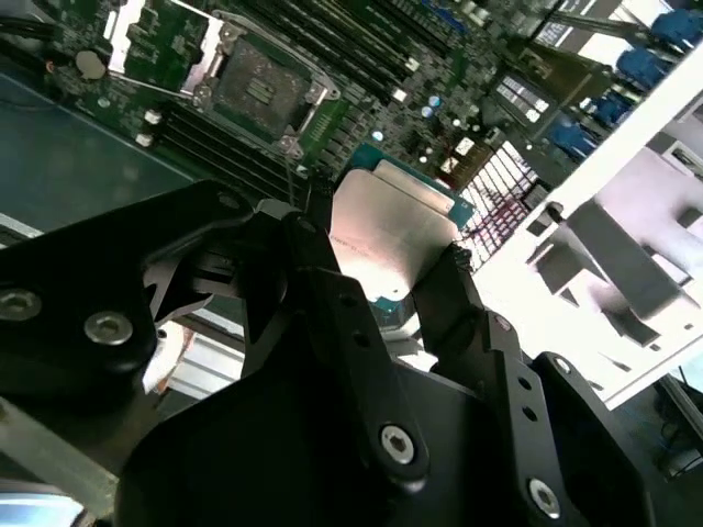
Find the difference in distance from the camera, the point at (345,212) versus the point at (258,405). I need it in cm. around 7.1cm
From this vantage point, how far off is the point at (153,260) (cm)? around 8.1cm
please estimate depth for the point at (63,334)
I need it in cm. around 6.0cm
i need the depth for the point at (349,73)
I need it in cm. around 31.8cm
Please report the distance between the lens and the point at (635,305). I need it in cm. around 28.9cm
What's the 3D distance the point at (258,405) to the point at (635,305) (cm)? around 30.3cm
